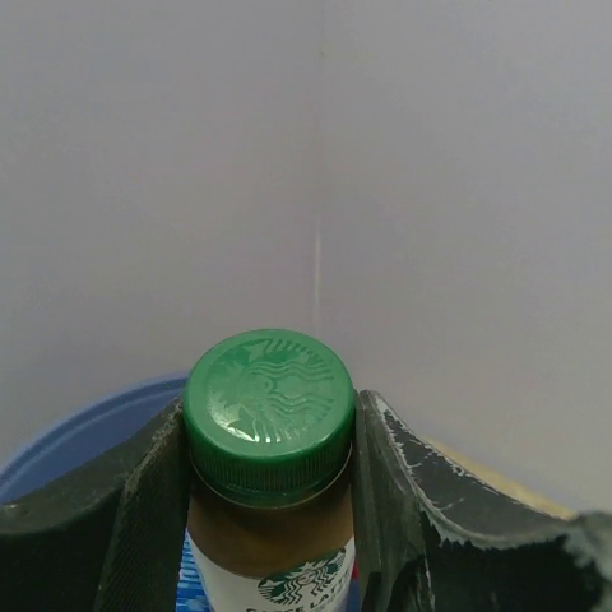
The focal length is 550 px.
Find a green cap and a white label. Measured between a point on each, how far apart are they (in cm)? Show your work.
Green cap: at (268, 394), depth ≈ 12.4 cm
White label: at (301, 580), depth ≈ 13.7 cm
Offset across the image ≈ 4.9 cm
Depth offset = 13.7 - 12.4 = 1.3 cm
Straight-line distance = √(offset across the image² + depth offset²) = √(4.9² + 1.3²) = 5.1 cm
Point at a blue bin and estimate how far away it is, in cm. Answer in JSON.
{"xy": [106, 423], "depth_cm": 32.3}
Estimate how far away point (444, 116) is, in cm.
44.9
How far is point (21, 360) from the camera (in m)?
0.37
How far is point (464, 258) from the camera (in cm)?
50.1
